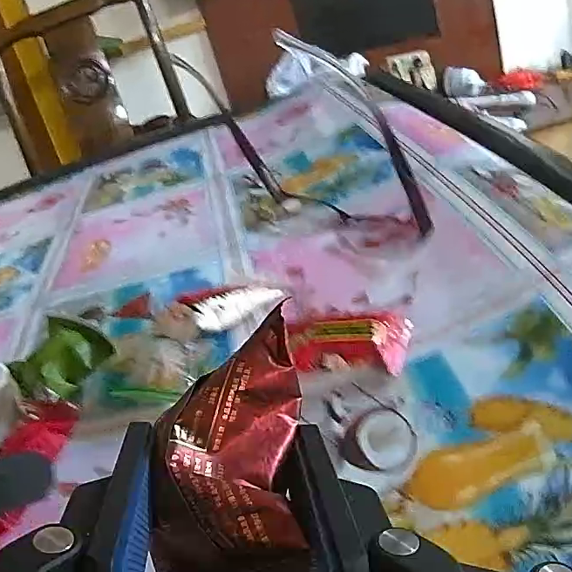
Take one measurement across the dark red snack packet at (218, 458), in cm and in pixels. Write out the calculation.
True span ≈ 2.6 cm
Endpoints: (151, 462), (283, 456)
Span in the image = √((283 − 151)² + (462 − 456)²) = 132 px
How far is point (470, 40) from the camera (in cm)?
161.6
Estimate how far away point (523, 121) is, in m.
1.409
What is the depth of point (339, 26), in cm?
153.7
